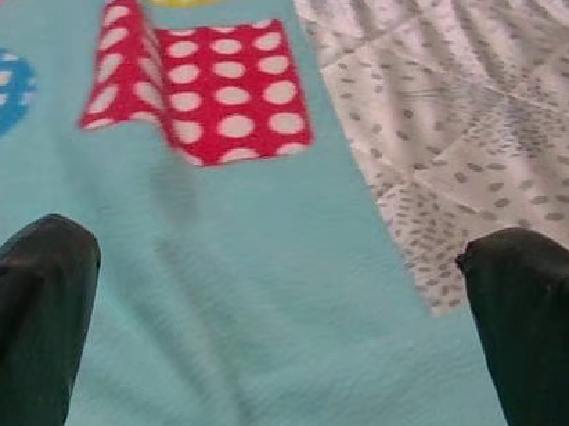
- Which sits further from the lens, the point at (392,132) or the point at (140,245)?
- The point at (392,132).
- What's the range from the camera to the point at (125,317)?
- 21.1 cm.
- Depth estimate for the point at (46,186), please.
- 26.9 cm.
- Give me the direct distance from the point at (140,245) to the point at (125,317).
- 3.8 cm.
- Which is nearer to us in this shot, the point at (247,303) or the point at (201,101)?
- The point at (247,303).
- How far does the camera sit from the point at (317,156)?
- 29.8 cm.
